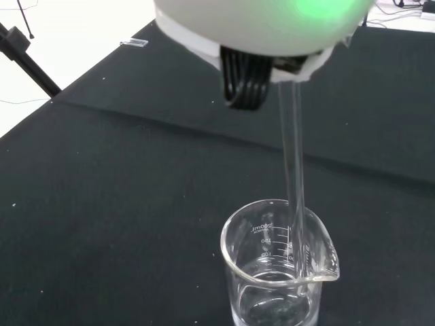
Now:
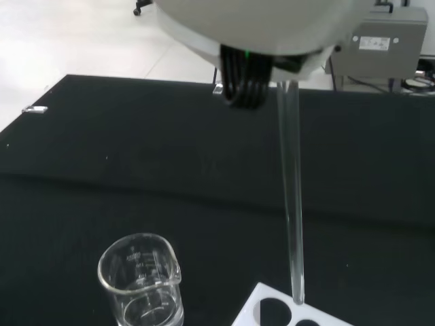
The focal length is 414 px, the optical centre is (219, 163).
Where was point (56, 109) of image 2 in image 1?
[157, 44]
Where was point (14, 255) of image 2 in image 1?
[106, 203]
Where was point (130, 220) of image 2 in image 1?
[242, 179]
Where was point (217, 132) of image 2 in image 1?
[348, 82]
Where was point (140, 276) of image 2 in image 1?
[263, 254]
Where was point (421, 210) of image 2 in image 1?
out of view
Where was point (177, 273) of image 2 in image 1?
[333, 266]
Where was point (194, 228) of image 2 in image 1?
[324, 199]
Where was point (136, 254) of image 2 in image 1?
[266, 225]
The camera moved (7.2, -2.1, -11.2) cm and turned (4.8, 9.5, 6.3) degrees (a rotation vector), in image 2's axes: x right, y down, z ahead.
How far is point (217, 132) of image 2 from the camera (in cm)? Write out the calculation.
In image 1: (348, 82)
Lens distortion: small
Without the rotation = (348, 82) rotated by (-4.8, -9.5, -6.3) degrees = (267, 110)
Shift in x = 267 - 217 = 50 px
Pixels from centre = 267 - 219 = 48 px
Depth = (focal length * move right - pixels from centre * move ahead) / shift = (414 * 7.2 - 48 * (-11.2)) / 50 = (2980.8 - (-537.6)) / 50 = 3518.4 / 50 = 70.4 cm
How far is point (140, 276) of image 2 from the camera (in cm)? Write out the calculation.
In image 1: (263, 254)
Lens distortion: small
Without the rotation = (263, 254) rotated by (-4.8, -9.5, -6.3) degrees = (206, 289)
Shift in x = 206 - 140 = 66 px
Pixels from centre = 206 - 219 = -13 px
Depth = (focal length * move right - pixels from centre * move ahead) / shift = (414 * 7.2 - (-13) * (-11.2)) / 66 = (2980.8 - 145.6) / 66 = 2835.2 / 66 = 43.0 cm
